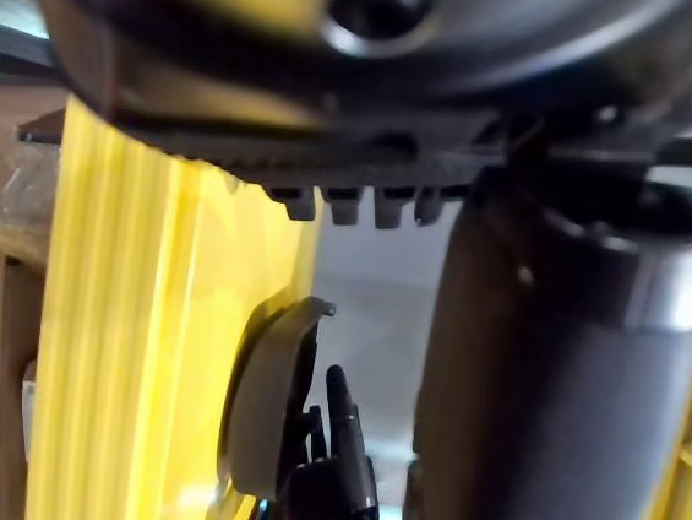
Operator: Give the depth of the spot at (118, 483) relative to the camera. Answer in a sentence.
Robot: The spot at (118, 483) is at a depth of 160 mm.
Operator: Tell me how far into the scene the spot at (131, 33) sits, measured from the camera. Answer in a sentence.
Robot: The distance between the camera and the spot at (131, 33) comes out to 45 mm.
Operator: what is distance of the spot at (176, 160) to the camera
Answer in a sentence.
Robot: The image puts the spot at (176, 160) at a depth of 142 mm.
